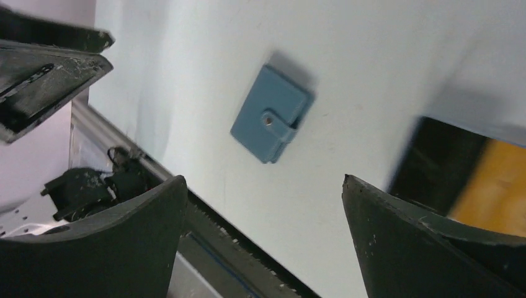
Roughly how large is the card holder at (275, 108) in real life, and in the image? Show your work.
Real size: about 10.5 cm
Edges: (251, 152), (289, 79)
Apparent size = sqrt((289 - 251)^2 + (152 - 79)^2) = 82 px
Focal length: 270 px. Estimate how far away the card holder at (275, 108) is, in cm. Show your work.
Distance = focal length * real size / apparent size = 270 * 10.5 / 82 = 34.6 cm
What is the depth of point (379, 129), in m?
0.277
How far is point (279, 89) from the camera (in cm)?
31.5
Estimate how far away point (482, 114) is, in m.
0.230
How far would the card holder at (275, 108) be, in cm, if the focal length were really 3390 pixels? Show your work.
Distance = focal length * real size / apparent size = 3390 * 10.5 / 82 = 434.1 cm
